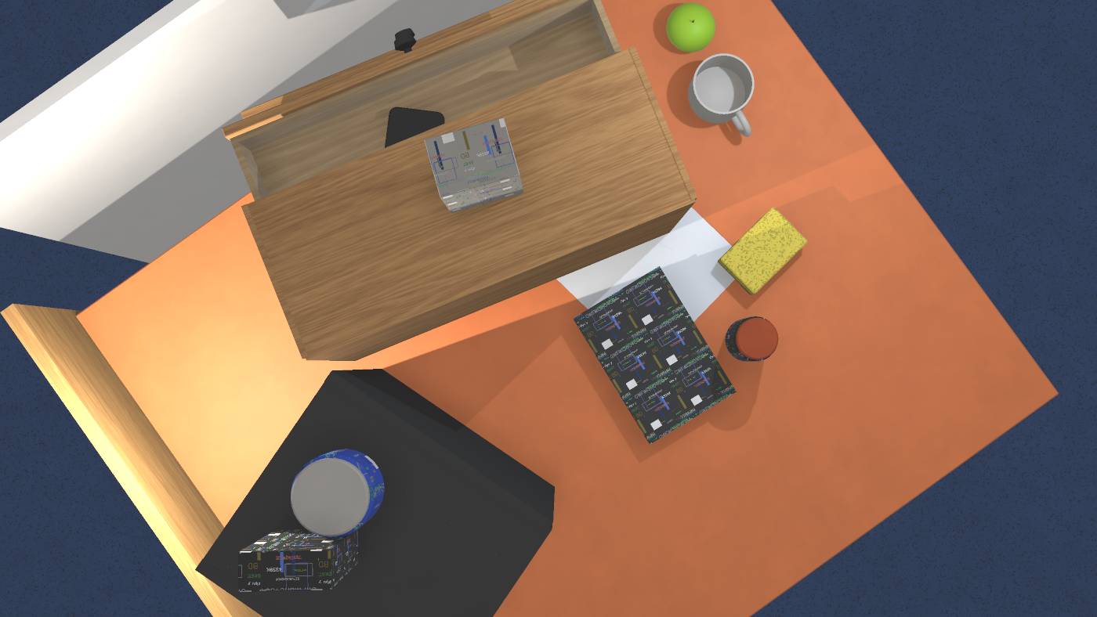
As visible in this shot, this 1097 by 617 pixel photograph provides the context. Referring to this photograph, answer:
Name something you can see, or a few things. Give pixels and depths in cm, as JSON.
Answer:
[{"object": "box", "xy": [474, 165], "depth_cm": 148.8}, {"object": "book", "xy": [654, 355], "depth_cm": 200.0}]

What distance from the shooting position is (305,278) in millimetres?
1643

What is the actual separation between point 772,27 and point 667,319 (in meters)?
0.458

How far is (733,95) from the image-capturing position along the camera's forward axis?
204.0cm

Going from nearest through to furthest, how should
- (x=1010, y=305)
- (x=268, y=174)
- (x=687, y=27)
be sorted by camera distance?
(x=268, y=174), (x=687, y=27), (x=1010, y=305)

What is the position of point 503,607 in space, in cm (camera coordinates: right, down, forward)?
(-6.5, 43.2, 201.9)

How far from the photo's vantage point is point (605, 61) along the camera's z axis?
164.9cm

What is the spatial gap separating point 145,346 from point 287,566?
75.2 cm

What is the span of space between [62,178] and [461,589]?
0.925m

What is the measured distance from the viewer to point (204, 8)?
71.51 inches

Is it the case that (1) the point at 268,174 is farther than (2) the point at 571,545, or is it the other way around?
(2) the point at 571,545

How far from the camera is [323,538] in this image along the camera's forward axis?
149.0 cm

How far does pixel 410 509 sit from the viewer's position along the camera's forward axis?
5.182 feet

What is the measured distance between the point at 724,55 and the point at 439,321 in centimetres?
55.0

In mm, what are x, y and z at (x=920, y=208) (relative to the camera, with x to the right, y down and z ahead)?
(542, -146, 2036)

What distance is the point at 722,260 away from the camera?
1.997 m

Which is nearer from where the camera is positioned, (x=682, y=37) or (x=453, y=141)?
(x=453, y=141)

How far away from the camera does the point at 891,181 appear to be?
2038 mm
